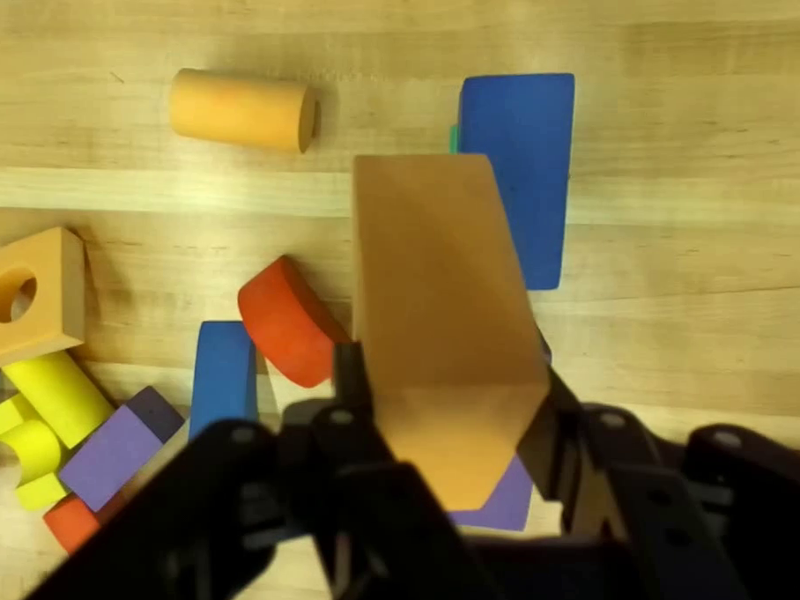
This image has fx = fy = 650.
Were the photo printed and hung upside down on a wall, which of the purple block at 507,506 or the natural-wood triangular block at 441,272 would be seen nearer the floor? -> the natural-wood triangular block
Should a person facing the camera turn right to look at the blue block at 528,158? -> no
